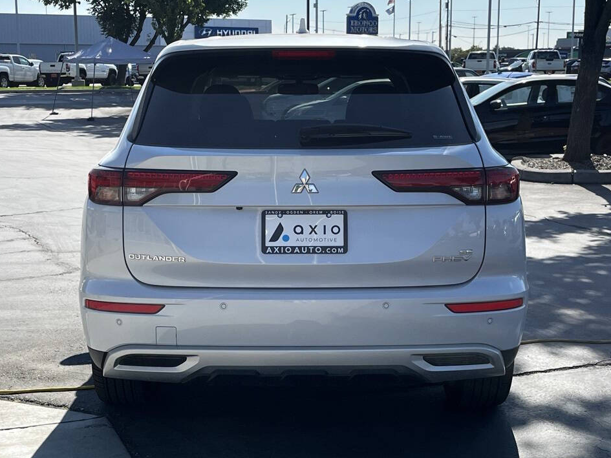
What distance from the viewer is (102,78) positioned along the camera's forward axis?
5889 cm

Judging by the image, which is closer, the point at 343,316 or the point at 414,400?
the point at 343,316

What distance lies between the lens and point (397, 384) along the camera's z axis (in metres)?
3.92

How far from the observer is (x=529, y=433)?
4.28 m

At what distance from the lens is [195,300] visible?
366cm

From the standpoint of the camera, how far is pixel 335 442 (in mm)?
4180

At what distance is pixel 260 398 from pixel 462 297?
153 cm

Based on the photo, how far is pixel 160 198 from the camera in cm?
370

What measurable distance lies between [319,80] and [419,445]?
1.71 meters

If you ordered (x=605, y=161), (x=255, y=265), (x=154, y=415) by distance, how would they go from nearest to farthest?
1. (x=255, y=265)
2. (x=154, y=415)
3. (x=605, y=161)

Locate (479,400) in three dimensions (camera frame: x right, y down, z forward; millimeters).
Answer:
(845, 836, 4430)

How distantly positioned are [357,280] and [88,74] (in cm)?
5983

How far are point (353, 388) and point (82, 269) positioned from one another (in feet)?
5.76

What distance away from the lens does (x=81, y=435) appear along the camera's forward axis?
13.7 ft

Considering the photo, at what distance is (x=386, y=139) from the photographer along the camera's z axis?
3758 mm

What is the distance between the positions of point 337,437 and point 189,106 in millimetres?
1669

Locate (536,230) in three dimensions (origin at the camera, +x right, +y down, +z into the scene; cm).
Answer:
(247, 2, 973)

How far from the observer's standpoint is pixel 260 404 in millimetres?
4709

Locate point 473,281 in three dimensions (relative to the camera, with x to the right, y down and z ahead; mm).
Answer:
(695, 219, 3766)

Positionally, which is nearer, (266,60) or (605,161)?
(266,60)

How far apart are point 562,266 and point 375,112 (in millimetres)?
4555

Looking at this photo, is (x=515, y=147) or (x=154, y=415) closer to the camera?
(x=154, y=415)

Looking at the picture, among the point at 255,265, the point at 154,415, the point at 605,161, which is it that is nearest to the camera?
the point at 255,265
